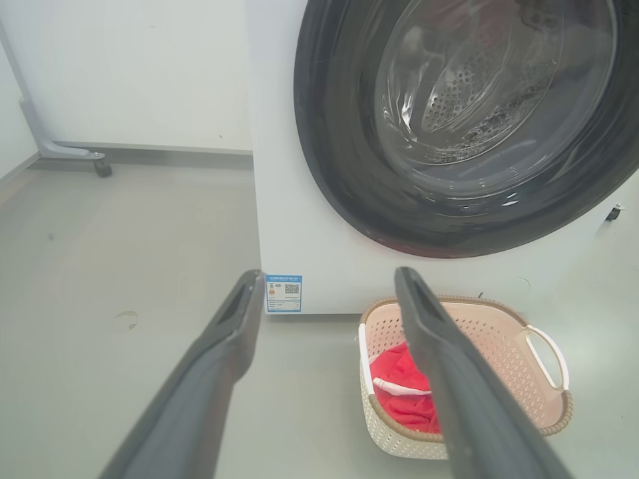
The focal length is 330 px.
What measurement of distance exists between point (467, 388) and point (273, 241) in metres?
0.507

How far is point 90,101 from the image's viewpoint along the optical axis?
42.42 inches

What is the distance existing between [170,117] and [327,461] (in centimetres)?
110.5

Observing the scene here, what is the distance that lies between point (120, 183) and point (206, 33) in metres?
0.571

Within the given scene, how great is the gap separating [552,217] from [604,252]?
73.7 centimetres

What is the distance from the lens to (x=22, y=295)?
736mm

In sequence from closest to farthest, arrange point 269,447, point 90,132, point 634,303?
point 269,447 < point 634,303 < point 90,132

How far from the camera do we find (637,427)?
541mm

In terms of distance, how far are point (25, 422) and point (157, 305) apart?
0.291 metres

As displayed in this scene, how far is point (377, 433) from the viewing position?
47.2cm

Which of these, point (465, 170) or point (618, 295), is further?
point (618, 295)

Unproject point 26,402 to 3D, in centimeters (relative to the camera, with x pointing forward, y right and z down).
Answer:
(55.0, -51.0, 28.4)

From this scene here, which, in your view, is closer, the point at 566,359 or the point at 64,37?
the point at 566,359

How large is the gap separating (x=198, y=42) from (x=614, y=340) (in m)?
1.343

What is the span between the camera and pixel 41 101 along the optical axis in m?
1.072

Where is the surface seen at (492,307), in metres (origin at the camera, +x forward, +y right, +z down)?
(0.575, 0.319, 0.126)

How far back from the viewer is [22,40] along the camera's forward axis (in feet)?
3.123

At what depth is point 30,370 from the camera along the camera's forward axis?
597 millimetres

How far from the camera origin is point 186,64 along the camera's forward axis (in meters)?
1.003

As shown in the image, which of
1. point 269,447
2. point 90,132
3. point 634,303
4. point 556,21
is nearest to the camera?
point 556,21

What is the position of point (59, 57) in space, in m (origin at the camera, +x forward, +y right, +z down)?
(0.985, -0.771, -0.541)

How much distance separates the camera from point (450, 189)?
19.20 inches
